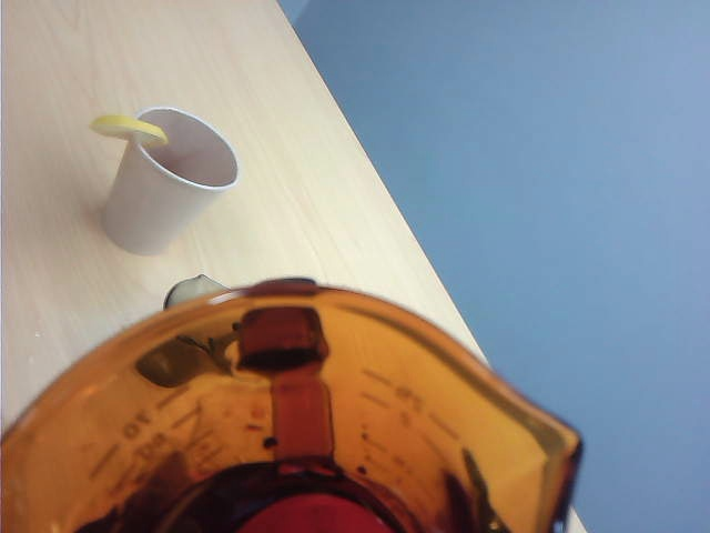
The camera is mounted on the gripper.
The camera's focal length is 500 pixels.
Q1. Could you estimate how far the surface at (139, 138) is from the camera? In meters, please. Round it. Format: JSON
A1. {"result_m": 0.32}

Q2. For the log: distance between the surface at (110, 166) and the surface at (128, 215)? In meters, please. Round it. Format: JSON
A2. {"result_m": 0.09}

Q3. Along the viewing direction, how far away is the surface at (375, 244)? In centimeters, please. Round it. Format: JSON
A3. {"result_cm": 62}

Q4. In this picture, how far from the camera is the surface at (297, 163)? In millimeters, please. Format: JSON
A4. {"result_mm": 615}

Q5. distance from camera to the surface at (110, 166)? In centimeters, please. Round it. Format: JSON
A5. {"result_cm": 42}

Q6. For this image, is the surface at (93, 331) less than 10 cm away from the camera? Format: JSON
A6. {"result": false}

